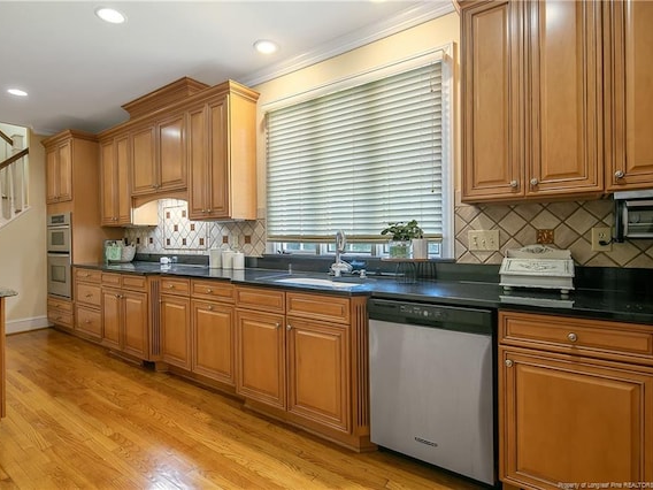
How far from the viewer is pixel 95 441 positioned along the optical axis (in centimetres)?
215

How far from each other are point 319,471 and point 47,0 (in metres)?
3.20

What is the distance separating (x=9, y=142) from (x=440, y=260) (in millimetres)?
5922

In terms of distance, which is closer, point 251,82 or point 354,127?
point 354,127

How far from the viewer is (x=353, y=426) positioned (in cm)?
205

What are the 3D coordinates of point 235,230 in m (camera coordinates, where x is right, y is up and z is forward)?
(-0.89, 0.14, 3.62)

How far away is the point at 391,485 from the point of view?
1.79 meters

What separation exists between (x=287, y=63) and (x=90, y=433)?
10.0 ft

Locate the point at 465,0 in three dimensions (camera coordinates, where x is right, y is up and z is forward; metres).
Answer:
(0.73, 1.29, 2.00)

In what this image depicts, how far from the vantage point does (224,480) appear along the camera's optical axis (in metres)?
1.81

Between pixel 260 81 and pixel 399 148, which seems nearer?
pixel 399 148

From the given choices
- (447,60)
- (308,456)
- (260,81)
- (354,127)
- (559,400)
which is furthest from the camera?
(260,81)

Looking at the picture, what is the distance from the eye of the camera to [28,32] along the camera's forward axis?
263cm

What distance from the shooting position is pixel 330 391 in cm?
212

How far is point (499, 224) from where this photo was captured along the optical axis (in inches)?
87.4

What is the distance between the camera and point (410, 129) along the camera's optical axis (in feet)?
8.37

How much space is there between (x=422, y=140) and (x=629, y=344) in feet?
5.26

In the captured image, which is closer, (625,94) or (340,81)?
(625,94)

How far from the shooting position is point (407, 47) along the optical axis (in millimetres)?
2569

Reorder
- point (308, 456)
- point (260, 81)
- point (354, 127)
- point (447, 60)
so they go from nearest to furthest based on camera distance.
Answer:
point (308, 456)
point (447, 60)
point (354, 127)
point (260, 81)

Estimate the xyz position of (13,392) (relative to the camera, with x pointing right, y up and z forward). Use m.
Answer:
(-2.43, -1.14, 2.81)

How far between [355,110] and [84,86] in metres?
2.76

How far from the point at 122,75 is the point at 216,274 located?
207cm
